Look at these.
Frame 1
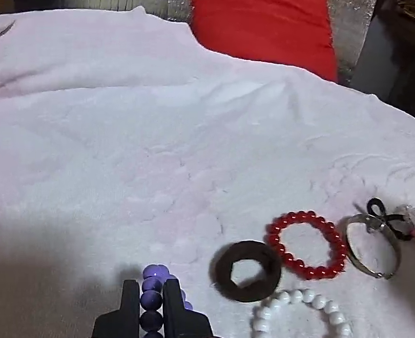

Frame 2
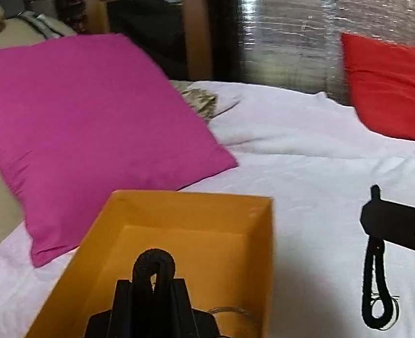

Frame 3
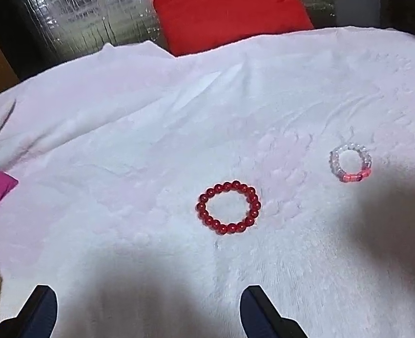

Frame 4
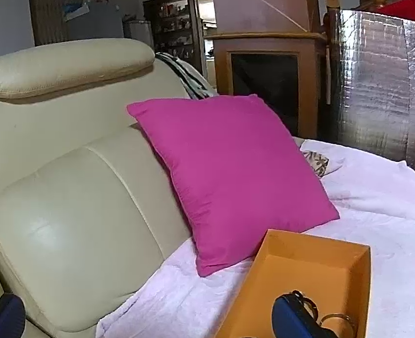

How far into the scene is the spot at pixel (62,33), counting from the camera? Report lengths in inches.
152.8 in.
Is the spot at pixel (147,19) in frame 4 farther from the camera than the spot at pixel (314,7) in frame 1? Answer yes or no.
Yes.
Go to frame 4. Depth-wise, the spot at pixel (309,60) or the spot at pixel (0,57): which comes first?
The spot at pixel (0,57).
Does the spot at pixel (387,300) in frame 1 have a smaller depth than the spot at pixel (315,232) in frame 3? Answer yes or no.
Yes.
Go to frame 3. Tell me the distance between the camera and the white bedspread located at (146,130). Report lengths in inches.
17.5 in.
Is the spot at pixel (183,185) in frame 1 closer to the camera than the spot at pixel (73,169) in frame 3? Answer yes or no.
Yes.
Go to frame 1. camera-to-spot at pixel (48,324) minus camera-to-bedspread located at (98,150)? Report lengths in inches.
-5.1 in.
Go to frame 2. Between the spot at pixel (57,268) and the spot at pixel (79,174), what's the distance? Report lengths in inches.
5.0 in.
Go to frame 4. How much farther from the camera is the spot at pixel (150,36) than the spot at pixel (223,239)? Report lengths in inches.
168.7 in.
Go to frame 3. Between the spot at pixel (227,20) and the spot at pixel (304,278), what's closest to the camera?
The spot at pixel (304,278).
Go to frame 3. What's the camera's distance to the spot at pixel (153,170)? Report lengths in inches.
14.2 in.
